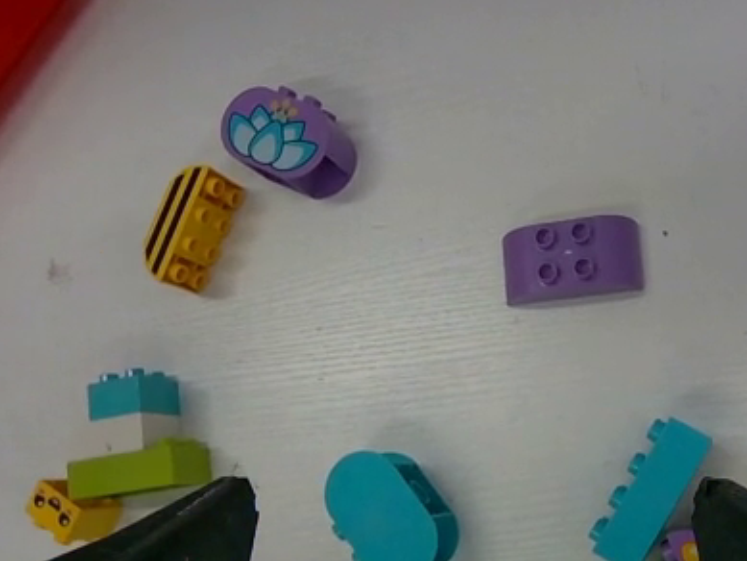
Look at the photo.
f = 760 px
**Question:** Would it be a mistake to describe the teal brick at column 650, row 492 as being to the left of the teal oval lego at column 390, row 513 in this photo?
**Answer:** Yes

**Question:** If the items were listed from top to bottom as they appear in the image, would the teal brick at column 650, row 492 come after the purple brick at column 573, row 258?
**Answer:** Yes

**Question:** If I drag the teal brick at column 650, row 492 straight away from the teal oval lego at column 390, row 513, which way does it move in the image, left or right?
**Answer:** Right

